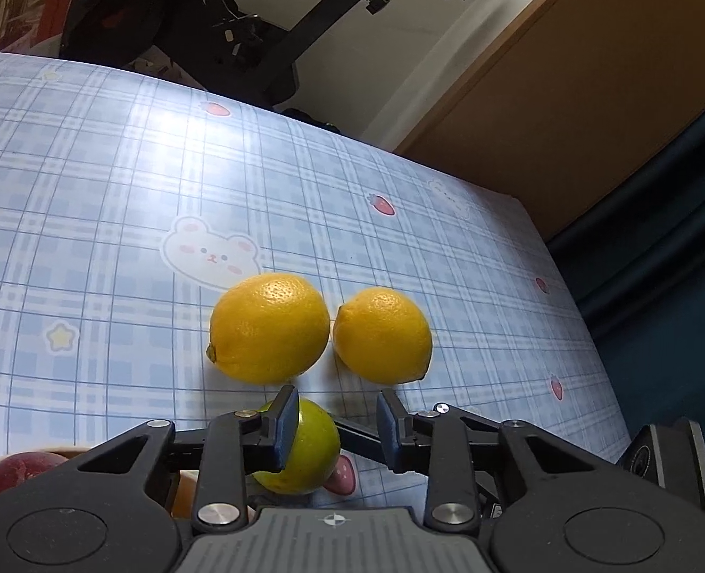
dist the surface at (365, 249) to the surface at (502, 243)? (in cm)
24.7 centimeters
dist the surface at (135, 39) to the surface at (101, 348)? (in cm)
97.6 centimeters
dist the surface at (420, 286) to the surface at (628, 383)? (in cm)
43.2 centimeters
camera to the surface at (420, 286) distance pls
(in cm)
33.7 centimeters
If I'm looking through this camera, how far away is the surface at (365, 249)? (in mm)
323 millimeters
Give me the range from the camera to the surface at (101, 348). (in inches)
6.6 inches
